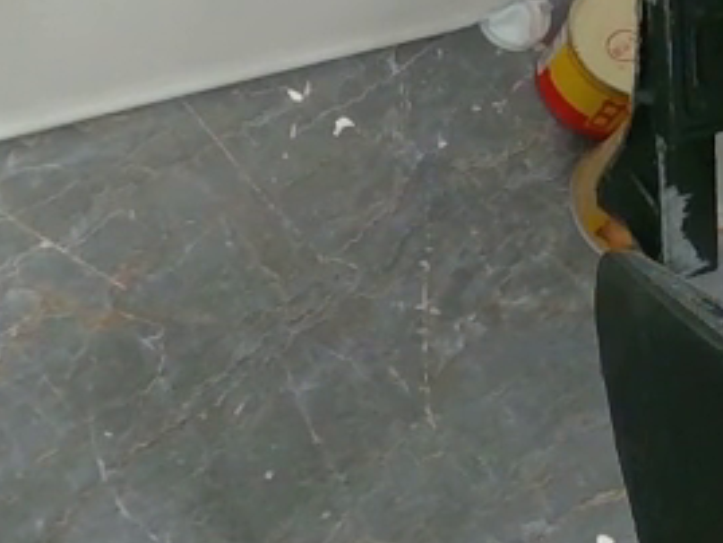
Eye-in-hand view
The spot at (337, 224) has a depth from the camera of 45.1 cm.
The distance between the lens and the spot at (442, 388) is 43.9 cm.
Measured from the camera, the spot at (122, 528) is 39.2 cm away.
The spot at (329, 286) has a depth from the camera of 44.1 cm.
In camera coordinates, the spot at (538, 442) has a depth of 44.2 cm.
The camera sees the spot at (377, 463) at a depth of 42.3 cm.
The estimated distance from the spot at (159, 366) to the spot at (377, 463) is 9.3 cm.
